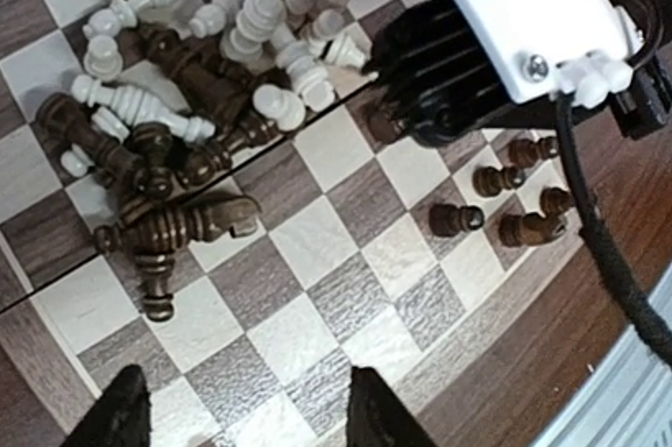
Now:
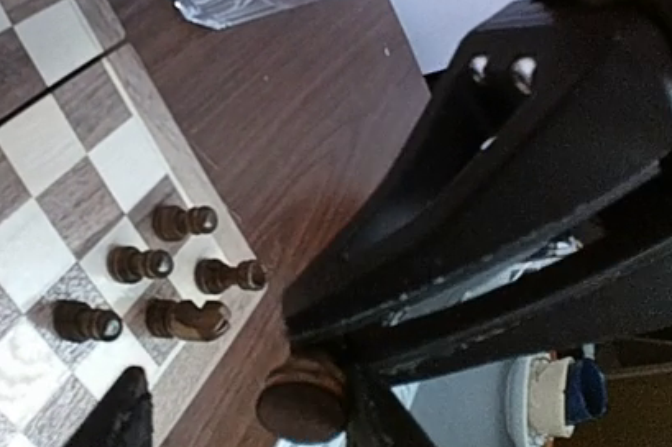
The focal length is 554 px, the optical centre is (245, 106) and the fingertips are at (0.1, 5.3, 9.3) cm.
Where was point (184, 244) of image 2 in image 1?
[534, 171]
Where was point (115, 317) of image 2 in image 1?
[479, 211]
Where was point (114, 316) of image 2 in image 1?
[478, 210]
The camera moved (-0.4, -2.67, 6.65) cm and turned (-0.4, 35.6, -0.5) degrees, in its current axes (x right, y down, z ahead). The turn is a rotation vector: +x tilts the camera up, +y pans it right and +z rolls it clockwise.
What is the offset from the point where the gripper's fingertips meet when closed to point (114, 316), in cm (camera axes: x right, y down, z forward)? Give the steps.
Match in image 1: (478, 210)
Lens distortion: noticeable, but triangulation still works here
With the camera's turn undone = (478, 210) rotated by (0.4, -35.6, 0.5) degrees = (118, 201)
Parallax in y = 201 - 316 = -115 px
Pixels from centre = 201 - 106 = 95 px
Depth = (focal length * move down - pixels from centre * move ahead) / parallax = (554 * (-2.67) - 95 * 6.65) / (-115) = (-1479.18 - 631.75) / (-115) = -2110.93 / (-115) = 18.4 cm
Right of the camera ~ -4.7 cm
Down from the camera ~ 7.4 cm
Offset = (right, down, depth) - fingertips = (-4.7, 7.4, 18.4) - (0.1, 5.3, 9.3) = (-4.8, 2.1, 9.1) cm
If I closed now, would that point be between the fingertips? no
